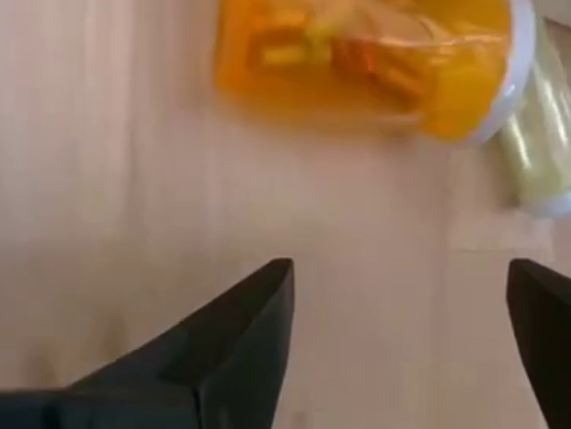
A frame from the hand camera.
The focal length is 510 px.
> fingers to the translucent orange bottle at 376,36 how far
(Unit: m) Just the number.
0.057
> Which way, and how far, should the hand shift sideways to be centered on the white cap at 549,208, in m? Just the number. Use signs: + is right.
+0.050
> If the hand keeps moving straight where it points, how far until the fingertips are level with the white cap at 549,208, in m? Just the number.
0.057
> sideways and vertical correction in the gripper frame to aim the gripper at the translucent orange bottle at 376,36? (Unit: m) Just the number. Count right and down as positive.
(-0.007, -0.048)
